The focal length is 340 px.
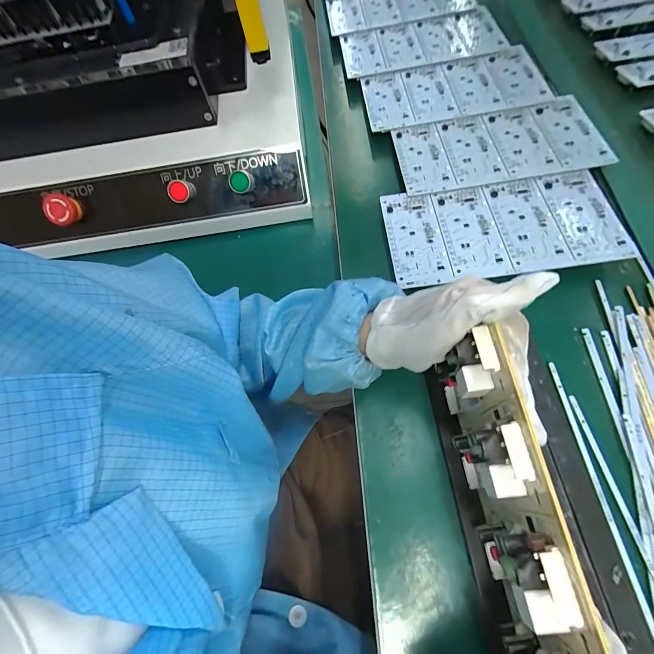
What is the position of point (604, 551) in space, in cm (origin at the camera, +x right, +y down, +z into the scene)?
(19.4, 15.7, 23.8)

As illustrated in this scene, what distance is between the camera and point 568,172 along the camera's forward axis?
36.8 centimetres

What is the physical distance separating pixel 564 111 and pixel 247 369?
0.472 meters

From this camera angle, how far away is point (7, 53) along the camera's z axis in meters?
0.369

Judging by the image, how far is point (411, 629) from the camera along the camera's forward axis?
0.245m

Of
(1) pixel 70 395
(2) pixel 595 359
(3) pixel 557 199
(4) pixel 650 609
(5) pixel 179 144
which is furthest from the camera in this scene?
(5) pixel 179 144

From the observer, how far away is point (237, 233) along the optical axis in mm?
491

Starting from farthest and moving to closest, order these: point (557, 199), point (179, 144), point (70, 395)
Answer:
point (179, 144) → point (557, 199) → point (70, 395)

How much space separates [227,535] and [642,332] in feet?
1.241

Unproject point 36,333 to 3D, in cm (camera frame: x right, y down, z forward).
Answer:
(-13.8, 0.3, 16.1)

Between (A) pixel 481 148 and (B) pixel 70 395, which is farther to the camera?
(A) pixel 481 148

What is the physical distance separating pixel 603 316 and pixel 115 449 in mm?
397

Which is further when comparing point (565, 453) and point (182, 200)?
point (182, 200)

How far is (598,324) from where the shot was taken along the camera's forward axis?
312 millimetres

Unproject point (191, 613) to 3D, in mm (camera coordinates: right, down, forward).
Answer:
(-76, 161, 192)

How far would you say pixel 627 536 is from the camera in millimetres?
250

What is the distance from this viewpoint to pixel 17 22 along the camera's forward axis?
1.216 ft

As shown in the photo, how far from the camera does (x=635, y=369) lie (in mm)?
291

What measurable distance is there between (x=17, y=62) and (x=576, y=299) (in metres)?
0.631

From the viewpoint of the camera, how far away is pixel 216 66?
0.462 metres

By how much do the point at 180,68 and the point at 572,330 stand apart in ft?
1.633

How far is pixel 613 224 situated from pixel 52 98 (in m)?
0.625

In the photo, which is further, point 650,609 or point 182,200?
point 182,200
